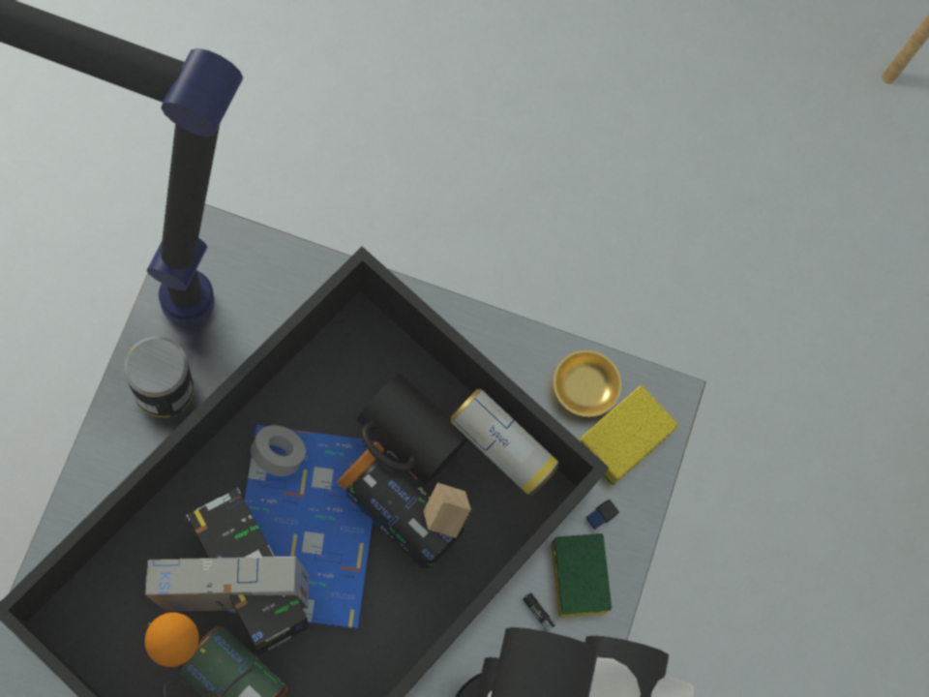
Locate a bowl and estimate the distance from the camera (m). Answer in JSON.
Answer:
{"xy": [587, 382], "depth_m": 2.001}

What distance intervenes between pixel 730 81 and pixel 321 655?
1.653 m

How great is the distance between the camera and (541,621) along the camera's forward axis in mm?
1901

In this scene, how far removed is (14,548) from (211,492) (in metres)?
0.925

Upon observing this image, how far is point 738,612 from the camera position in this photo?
2782mm

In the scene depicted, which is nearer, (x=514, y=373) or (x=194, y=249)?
(x=194, y=249)

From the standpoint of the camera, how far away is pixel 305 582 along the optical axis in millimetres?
1844

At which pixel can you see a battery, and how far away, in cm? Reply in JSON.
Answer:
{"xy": [539, 612], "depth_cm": 190.1}

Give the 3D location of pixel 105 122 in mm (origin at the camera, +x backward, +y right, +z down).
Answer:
(-2941, -671, -423)

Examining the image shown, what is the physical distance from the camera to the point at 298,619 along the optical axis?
1.785 metres

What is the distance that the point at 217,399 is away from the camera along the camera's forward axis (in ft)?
6.015

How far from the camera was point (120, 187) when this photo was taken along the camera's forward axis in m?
2.907

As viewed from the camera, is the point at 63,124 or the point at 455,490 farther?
the point at 63,124

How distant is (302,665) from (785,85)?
1.725 m

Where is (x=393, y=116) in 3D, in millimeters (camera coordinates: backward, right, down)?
(-2997, -136, -442)

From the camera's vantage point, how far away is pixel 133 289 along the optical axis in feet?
9.359

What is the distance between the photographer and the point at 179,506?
75.21 inches

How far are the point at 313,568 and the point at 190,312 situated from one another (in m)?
0.353

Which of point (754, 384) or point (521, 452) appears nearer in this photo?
point (521, 452)
